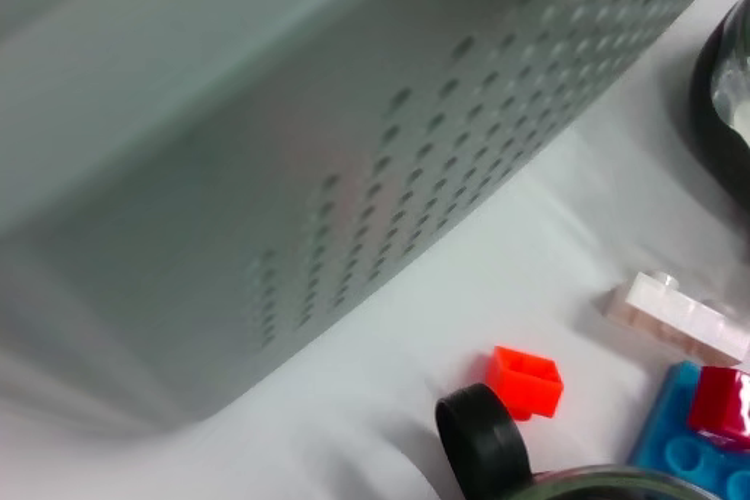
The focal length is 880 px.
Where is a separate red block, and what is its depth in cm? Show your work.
Position in the image: (522, 380)
Edge pixels: (485, 376), (560, 396)
Size in the image = √((560 - 485)² + (396 - 376)²) = 78 px
Physical size ≈ 1.9 cm
Depth = focal length × physical size / size in the image = 880 × 1.9 / 78 = 21.4 cm
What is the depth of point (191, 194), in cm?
8.3
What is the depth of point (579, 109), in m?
0.222
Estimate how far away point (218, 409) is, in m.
0.217
